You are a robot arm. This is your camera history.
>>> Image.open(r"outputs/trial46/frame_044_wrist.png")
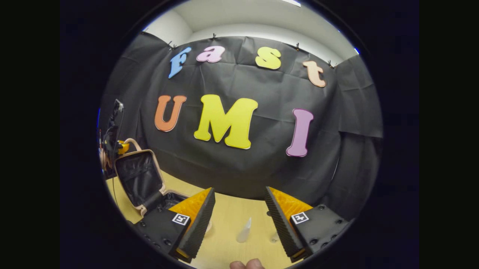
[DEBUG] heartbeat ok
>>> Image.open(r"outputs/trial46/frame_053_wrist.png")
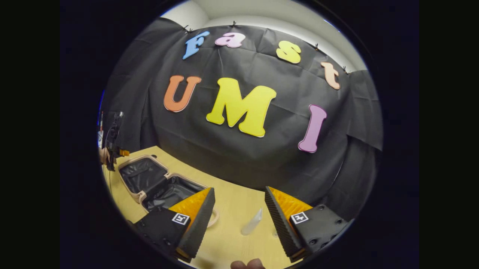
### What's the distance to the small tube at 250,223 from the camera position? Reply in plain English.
I'd estimate 0.280 meters.

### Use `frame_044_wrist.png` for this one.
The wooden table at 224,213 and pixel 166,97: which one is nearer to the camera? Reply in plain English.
The closer one is the wooden table at 224,213.

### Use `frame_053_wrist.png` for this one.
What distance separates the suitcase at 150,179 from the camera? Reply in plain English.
It's 0.403 meters away.

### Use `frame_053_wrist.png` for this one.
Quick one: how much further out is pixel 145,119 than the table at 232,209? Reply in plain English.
Roughly 0.317 meters farther from the camera.

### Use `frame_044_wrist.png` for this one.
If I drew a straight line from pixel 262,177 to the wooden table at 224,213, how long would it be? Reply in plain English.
approx 0.316 meters

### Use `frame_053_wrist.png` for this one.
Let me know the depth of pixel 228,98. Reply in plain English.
That's 0.674 meters.

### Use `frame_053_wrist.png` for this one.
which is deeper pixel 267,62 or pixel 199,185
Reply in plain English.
Farther: pixel 267,62

